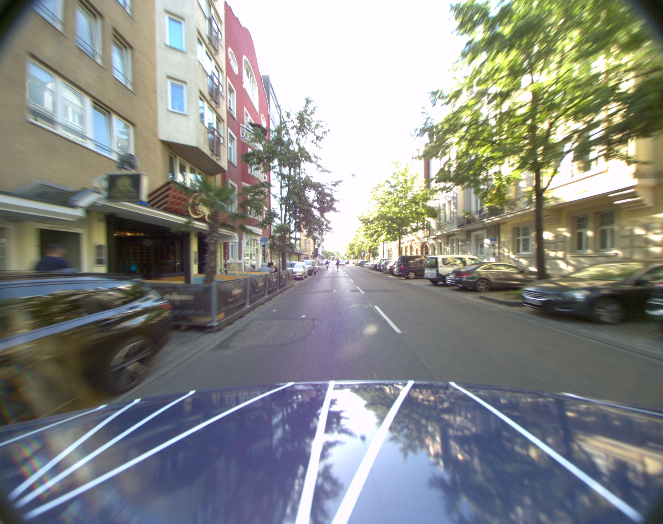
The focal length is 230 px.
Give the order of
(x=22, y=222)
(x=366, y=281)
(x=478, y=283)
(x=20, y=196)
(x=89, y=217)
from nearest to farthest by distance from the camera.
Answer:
(x=22, y=222), (x=20, y=196), (x=89, y=217), (x=478, y=283), (x=366, y=281)

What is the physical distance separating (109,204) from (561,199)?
60.0ft

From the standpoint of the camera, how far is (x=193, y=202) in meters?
4.99

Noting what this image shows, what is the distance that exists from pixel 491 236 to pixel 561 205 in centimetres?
678

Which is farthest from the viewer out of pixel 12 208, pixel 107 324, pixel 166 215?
pixel 166 215

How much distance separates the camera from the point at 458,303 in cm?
888

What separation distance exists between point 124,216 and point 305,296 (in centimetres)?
718

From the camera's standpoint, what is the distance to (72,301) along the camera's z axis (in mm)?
2365

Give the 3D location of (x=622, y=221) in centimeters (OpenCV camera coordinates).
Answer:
(1239, -183, 995)

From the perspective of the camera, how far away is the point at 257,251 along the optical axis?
23167 mm

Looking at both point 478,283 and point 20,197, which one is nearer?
point 20,197

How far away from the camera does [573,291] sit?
5675 mm

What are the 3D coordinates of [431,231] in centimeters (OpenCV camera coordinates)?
(1267, -419, 2979)

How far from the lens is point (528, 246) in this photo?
1671 centimetres

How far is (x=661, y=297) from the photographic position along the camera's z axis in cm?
405

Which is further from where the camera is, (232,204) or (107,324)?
(232,204)

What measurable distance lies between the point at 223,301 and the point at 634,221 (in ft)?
51.6

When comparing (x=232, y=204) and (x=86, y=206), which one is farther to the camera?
(x=86, y=206)

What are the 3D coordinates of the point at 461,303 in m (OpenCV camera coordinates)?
(4.92, 1.48, 8.87)

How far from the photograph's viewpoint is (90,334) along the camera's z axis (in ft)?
8.02

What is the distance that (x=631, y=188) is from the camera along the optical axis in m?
8.94

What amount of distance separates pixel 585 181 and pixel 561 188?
1.13 meters

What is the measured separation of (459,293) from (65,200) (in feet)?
46.4
